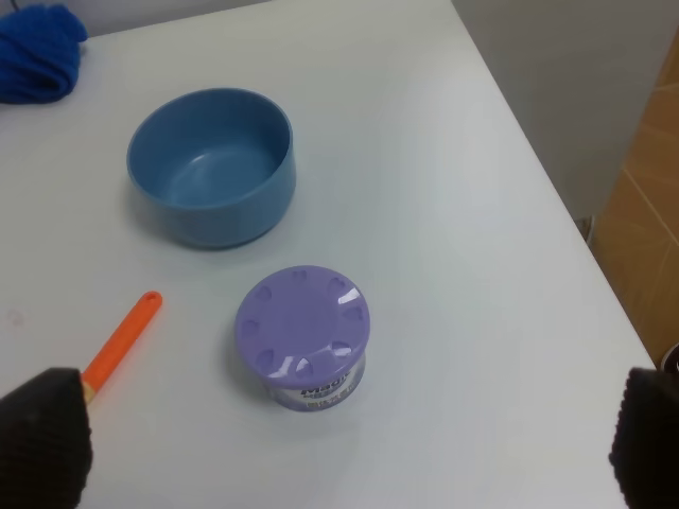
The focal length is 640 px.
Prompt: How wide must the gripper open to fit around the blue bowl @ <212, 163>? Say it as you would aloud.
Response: One hundred ten millimetres

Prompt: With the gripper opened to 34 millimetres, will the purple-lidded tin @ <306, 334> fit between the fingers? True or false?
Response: False

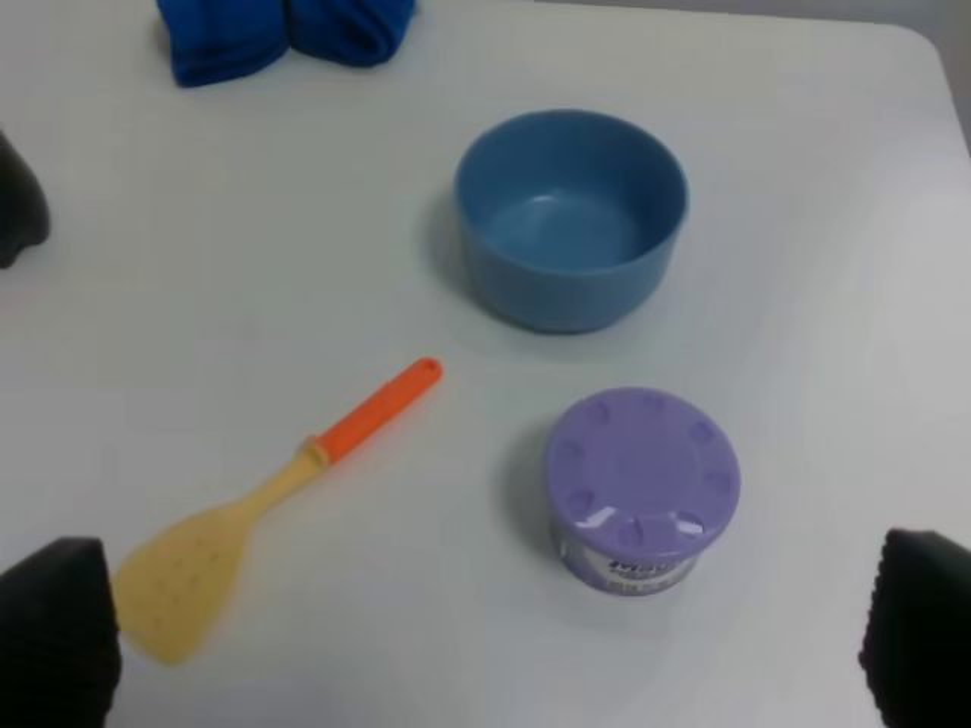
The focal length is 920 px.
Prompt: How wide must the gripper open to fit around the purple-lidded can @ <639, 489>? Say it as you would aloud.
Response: Seventy-three millimetres

